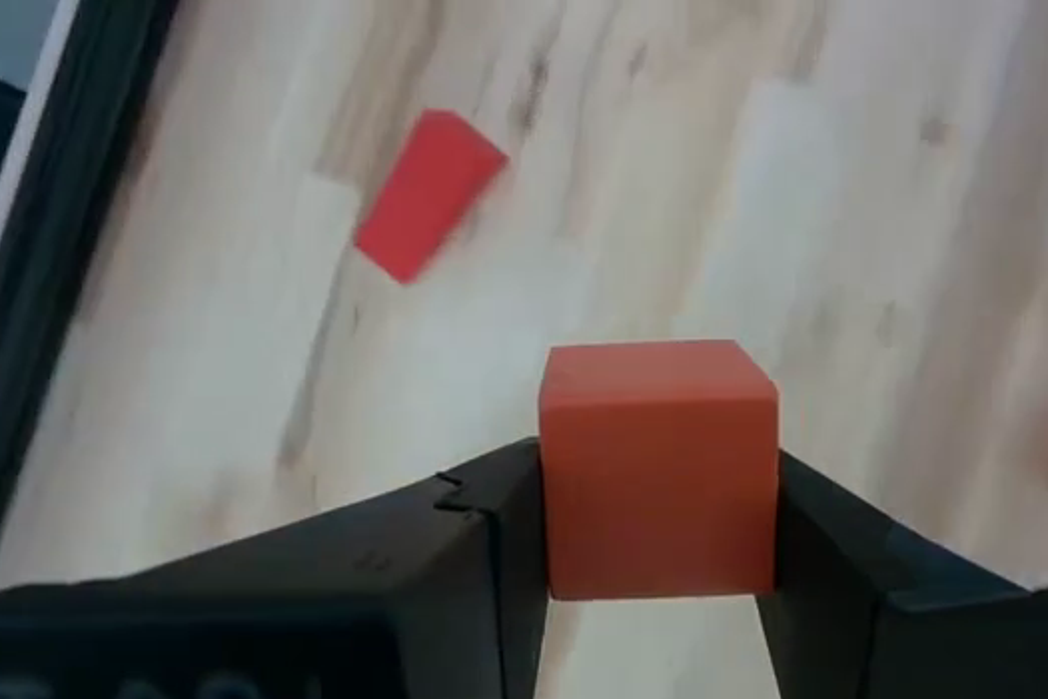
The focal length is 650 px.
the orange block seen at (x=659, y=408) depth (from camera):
8.0 cm.
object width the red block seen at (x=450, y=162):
3.1 cm.
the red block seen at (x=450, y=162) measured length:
6.4 cm.
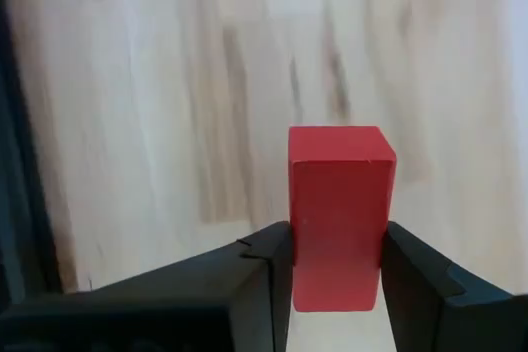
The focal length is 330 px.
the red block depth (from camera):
8.8 cm.
